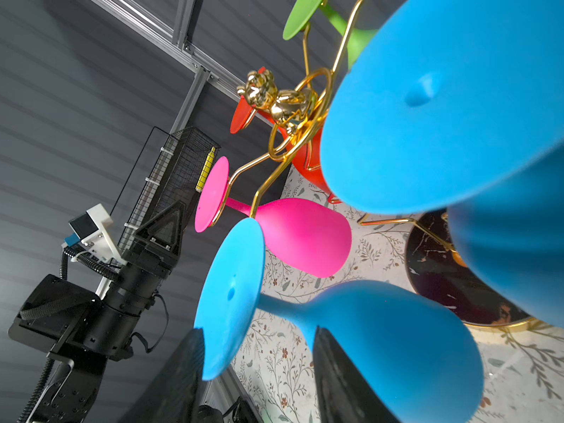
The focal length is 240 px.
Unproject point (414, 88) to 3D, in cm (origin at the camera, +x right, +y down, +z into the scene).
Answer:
(3.9, -3.4, 7.4)

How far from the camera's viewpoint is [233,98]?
2.511 feet

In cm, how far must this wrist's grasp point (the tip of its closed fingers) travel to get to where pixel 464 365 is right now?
13.4

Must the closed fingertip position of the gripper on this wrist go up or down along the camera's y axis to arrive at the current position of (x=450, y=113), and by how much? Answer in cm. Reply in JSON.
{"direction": "up", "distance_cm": 7.1}

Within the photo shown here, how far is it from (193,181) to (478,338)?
66.1cm

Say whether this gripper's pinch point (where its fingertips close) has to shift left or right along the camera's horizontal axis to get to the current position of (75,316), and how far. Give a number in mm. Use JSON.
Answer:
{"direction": "left", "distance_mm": 250}

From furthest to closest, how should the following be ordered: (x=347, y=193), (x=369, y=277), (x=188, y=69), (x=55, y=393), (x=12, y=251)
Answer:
(x=188, y=69)
(x=12, y=251)
(x=369, y=277)
(x=55, y=393)
(x=347, y=193)

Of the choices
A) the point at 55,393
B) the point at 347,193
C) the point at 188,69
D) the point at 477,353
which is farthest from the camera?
the point at 188,69

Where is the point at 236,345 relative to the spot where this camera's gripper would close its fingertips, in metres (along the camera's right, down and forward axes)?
(-0.009, 0.005, 0.006)

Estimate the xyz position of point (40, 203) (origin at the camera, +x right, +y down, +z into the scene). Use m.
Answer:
(-0.574, -0.018, 0.505)

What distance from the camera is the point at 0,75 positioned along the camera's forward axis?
46.6 cm

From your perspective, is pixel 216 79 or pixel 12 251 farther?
pixel 216 79

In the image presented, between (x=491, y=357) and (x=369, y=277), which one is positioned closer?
(x=491, y=357)

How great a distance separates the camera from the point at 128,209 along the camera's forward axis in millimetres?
601

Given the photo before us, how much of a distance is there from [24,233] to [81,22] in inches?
20.19

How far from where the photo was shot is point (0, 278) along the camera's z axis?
0.47m

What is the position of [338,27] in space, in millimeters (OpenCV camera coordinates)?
(51, -159, 222)

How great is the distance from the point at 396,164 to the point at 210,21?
0.70 m

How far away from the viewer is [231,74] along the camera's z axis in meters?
0.72

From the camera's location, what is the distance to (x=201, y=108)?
27.98 inches

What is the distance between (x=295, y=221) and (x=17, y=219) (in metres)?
0.66

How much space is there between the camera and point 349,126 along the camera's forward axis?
87mm

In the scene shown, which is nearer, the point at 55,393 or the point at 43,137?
the point at 55,393

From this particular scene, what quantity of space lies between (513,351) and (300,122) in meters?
0.30

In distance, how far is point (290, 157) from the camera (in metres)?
0.16

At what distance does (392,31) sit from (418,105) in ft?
0.11

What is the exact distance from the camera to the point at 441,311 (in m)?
0.17
